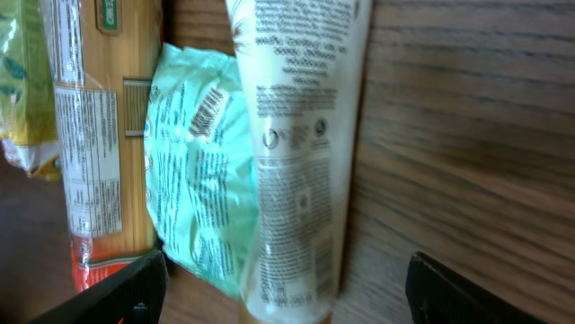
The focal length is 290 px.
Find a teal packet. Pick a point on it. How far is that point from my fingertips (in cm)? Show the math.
Where the fingertips would meet: pixel (284, 268), depth ≈ 9.5 cm
Teal packet: pixel (200, 169), depth ≈ 14.9 cm
Ahead = object depth - fingertip depth = 14.9 - 9.5 = 5.4 cm
Right of the fingertips ≈ -4.3 cm
Down from the fingertips ≈ -3.0 cm
Distance = √(ahead² + right² + down²) = √(5.4² + (-4.3)² + (-3.0)²) = 7.5 cm
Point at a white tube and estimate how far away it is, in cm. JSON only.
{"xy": [300, 37], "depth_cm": 10.3}
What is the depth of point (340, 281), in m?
0.162
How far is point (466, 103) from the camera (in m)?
0.120
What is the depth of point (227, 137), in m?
0.143
